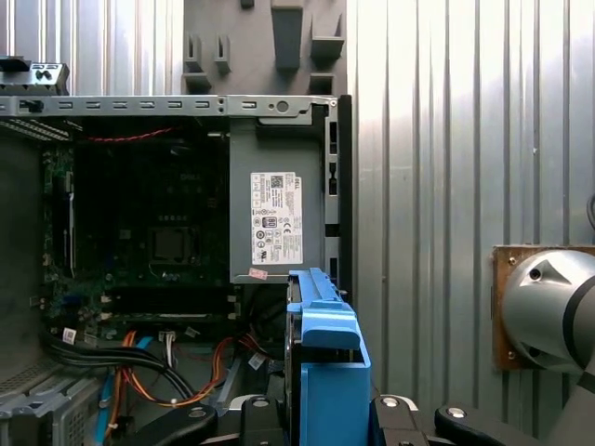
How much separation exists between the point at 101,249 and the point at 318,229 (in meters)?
0.271

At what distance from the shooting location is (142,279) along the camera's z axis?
44.4 centimetres

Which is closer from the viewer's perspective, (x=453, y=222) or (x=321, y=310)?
(x=321, y=310)

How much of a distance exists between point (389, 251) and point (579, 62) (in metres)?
0.353

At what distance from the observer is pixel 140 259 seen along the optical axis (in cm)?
44.5

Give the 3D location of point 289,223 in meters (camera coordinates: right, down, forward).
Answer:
(-0.007, -0.003, 0.309)

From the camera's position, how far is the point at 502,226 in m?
0.473

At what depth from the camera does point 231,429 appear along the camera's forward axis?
0.102 m

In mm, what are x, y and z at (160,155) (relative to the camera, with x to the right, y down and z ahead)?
(-154, -81, 411)

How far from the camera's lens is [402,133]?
1.546 ft

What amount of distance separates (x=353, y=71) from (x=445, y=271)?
0.932 feet

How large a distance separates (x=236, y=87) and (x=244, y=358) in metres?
0.328

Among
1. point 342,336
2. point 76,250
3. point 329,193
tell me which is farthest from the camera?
point 76,250

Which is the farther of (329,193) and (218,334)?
(218,334)

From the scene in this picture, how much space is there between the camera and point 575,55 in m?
0.476

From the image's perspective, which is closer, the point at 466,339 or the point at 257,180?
the point at 257,180

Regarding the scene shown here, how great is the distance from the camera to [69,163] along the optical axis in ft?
1.455

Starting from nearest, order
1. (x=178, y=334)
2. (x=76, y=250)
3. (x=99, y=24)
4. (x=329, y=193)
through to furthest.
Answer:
(x=329, y=193), (x=76, y=250), (x=178, y=334), (x=99, y=24)

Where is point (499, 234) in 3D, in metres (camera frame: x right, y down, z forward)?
(0.261, 0.009, 0.473)

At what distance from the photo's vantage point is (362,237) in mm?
470

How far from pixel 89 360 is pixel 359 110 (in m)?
0.423

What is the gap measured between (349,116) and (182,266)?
0.887ft

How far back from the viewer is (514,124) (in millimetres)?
474
